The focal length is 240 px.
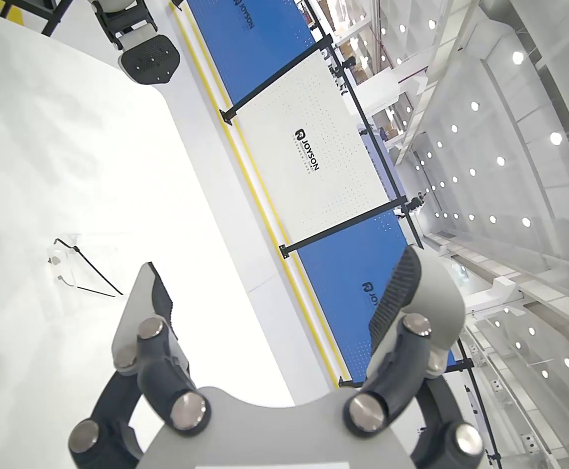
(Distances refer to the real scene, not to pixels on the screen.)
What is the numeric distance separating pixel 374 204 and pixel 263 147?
105.7 cm

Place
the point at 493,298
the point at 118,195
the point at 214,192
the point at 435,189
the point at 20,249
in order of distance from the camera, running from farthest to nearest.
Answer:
the point at 435,189 > the point at 493,298 > the point at 214,192 > the point at 118,195 > the point at 20,249

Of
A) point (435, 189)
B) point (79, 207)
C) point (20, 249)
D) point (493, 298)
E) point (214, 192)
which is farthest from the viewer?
point (435, 189)

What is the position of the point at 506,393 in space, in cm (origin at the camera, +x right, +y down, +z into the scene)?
(451.9, 324.5, 459.1)

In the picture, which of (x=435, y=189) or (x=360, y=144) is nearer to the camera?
(x=360, y=144)

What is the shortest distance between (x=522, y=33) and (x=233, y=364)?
667.9 cm

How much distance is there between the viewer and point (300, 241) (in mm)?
2154

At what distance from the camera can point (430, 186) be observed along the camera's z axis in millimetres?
7195

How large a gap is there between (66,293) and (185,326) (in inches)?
7.27

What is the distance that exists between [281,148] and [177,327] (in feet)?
6.15

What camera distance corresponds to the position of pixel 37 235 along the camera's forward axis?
28.8 cm

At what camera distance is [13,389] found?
8.51 inches

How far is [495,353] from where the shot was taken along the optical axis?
16.850 ft

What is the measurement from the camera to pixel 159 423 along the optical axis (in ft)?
1.06

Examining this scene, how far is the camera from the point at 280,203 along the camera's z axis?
2.17 m

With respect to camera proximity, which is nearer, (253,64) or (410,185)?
(253,64)

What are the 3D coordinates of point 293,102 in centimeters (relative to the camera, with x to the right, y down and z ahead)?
(5.2, -105.5, 197.5)

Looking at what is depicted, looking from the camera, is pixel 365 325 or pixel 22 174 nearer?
pixel 22 174

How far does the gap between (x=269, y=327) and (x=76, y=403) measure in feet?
5.17

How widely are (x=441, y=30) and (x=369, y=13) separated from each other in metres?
1.90

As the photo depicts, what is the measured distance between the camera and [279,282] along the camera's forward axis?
2.09 meters

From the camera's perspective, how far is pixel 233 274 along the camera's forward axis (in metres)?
0.59

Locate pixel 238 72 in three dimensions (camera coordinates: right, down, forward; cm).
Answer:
(-41.2, -139.6, 209.6)
